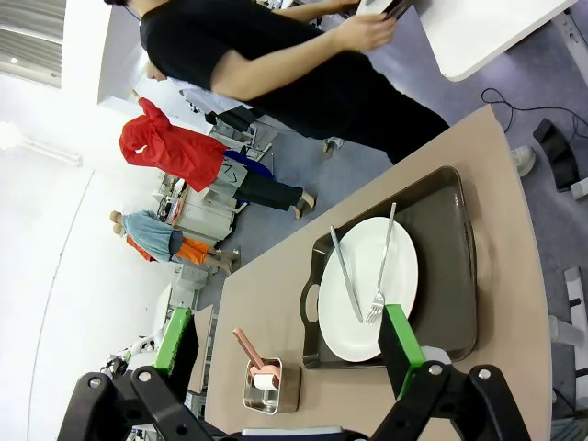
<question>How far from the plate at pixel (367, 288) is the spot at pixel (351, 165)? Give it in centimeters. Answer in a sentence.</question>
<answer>As the crow flies, the spot at pixel (351, 165) to the plate at pixel (367, 288) is 195.7 cm.</answer>
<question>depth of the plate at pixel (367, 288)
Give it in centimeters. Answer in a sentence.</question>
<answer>The depth of the plate at pixel (367, 288) is 56.9 cm.</answer>
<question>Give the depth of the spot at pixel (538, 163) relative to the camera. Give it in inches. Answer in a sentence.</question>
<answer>Seen from the camera, the spot at pixel (538, 163) lies at a depth of 43.7 in.</answer>
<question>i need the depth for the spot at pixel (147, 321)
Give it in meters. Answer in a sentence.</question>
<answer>The spot at pixel (147, 321) has a depth from the camera of 4.636 m.</answer>
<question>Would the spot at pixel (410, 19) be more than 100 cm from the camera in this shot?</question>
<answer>Yep.</answer>
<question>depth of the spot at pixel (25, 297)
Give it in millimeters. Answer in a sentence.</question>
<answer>Measured from the camera, the spot at pixel (25, 297) is 3526 mm away.</answer>
